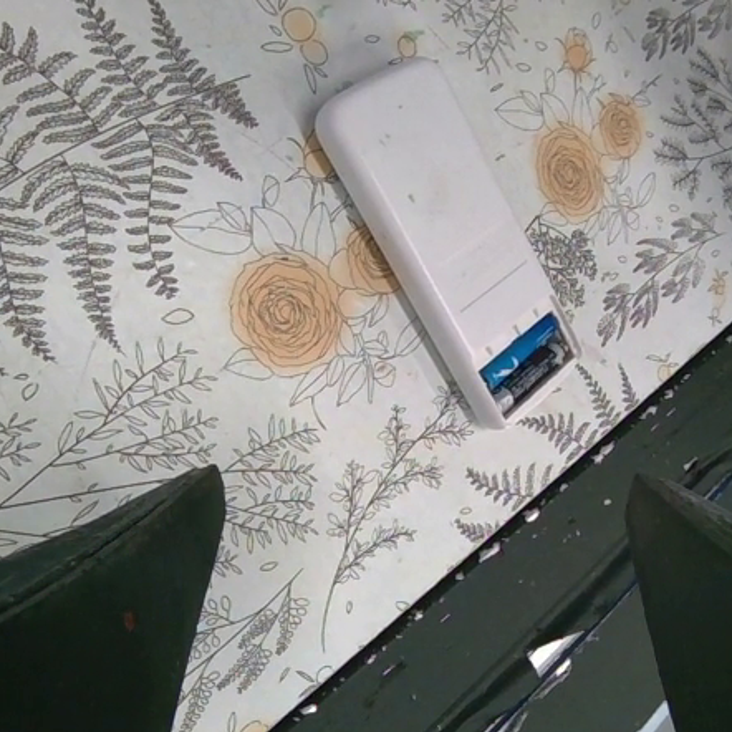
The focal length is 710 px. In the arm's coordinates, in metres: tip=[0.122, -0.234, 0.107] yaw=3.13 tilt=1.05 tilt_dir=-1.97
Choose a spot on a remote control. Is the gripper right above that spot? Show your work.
Remote control: pixel (441, 217)
Going straight down, the gripper lands at: (262, 477)
Offset right in the picture ≈ 0.055 m
Offset up in the picture ≈ 0.091 m
Picture right, in the arm's axes = (cos(yaw), sin(yaw)) = (cos(3.13), sin(3.13)) = (-1.000, 0.012)
Picture up, in the arm's axes = (-sin(yaw), cos(yaw)) = (-0.012, -1.000)
Move = offset right * picture right + offset up * picture up = 0.055 * (-1.000, 0.012) + 0.091 * (-0.012, -1.000) = (-0.056, -0.090) m
New position = tip + move = (0.122, -0.234) + (-0.056, -0.090) = (0.066, -0.324) m
Length of the move = sqrt((-0.056)^2 + (-0.090)^2) = 0.106 m
Lined up (within 0.02 m)? 0.106 >= 0.02, so no
